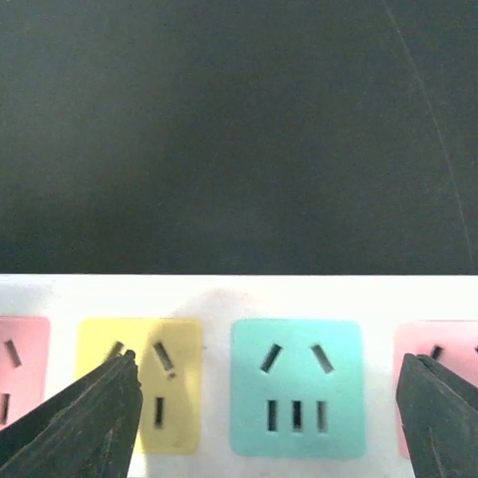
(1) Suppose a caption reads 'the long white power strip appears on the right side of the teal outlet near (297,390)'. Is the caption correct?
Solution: yes
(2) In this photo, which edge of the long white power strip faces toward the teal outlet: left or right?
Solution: left
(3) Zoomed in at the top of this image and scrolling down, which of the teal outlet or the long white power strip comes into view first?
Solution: the long white power strip
